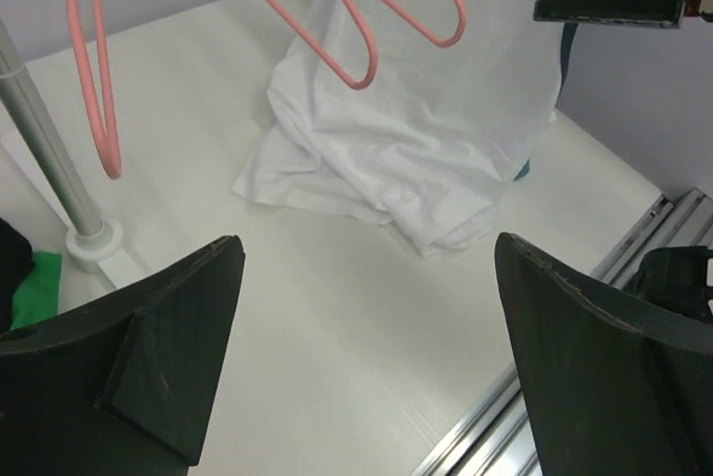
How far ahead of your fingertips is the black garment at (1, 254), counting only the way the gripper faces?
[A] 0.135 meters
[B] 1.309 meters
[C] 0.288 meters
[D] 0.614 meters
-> [A]
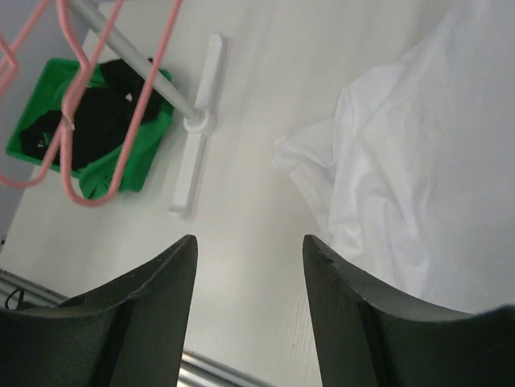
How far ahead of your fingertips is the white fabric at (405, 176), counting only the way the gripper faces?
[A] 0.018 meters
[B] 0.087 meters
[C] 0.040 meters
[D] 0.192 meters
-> [D]
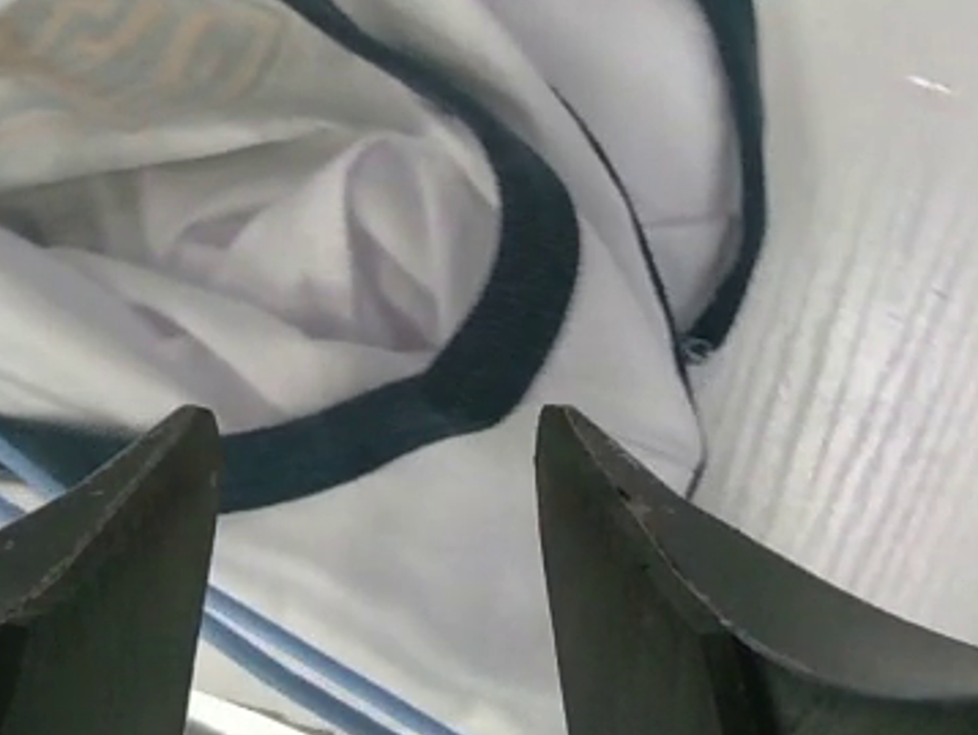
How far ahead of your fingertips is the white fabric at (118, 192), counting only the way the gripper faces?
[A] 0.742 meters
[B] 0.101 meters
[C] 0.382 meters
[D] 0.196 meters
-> [B]
